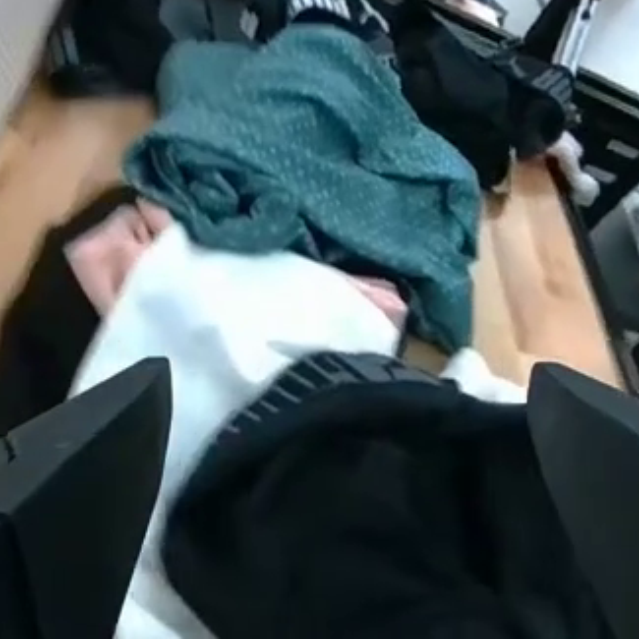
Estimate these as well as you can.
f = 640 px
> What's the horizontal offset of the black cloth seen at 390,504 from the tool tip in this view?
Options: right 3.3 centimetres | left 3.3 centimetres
right 3.3 centimetres
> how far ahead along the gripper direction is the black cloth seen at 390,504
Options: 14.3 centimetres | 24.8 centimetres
14.3 centimetres
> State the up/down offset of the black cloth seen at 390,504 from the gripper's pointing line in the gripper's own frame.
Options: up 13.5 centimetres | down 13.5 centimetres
down 13.5 centimetres
